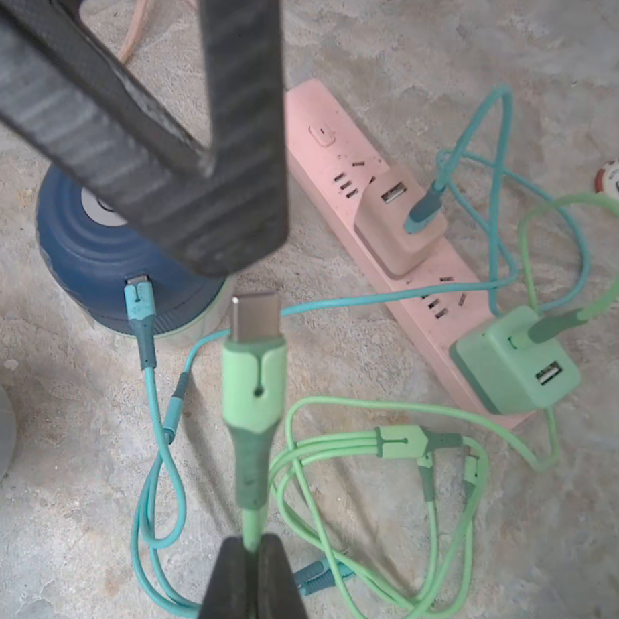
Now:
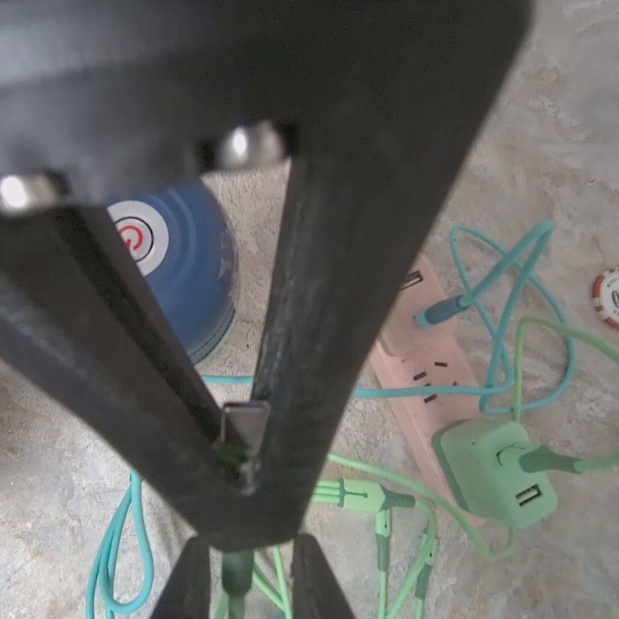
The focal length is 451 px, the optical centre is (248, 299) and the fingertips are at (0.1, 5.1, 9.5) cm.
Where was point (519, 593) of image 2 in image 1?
[572, 496]
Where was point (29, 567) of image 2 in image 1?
[82, 543]
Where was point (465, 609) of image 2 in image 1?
[518, 520]
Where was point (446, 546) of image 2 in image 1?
[488, 462]
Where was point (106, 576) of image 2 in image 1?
[146, 523]
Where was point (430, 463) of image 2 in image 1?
[452, 376]
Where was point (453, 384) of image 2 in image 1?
[454, 284]
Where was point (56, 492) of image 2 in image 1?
[97, 469]
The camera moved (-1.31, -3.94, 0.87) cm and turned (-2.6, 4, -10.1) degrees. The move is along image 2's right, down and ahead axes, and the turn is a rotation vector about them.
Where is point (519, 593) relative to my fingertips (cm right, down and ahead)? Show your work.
In image 1: (572, 496)
Lens distortion: small, but non-square pixels can throw off triangulation
Depth ≈ 26.2 cm
Right of the camera ≈ 15.9 cm
Down from the camera ≈ 15.9 cm
From the fingertips = (right, down, depth) - fingertips = (15.9, 15.9, 26.2) - (0.1, 5.1, 9.5) = (15.8, 10.8, 16.7) cm
Would the fingertips close on that exact spot? no
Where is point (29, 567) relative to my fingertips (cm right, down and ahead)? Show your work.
In image 1: (82, 543)
Lens distortion: small
Without the rotation = (82, 543) rotated by (2.6, -4, 10.1) degrees = (10, 489)
Disparity in y = 489 - 567 = -78 px
Pixels from centre = 489 - 299 = 190 px
Depth = (focal length * move down - pixels from centre * move ahead) / disparity = (451 * (-3.94) - 190 * 0.87) / (-78) = (-1776.94 - 165.3) / (-78) = -1942.24 / (-78) = 24.9 cm
Right of the camera ≈ -12.1 cm
Down from the camera ≈ 13.8 cm
From the fingertips = (right, down, depth) - fingertips = (-12.1, 13.8, 24.9) - (0.1, 5.1, 9.5) = (-12.2, 8.7, 15.4) cm
Would the fingertips close on that exact spot? no
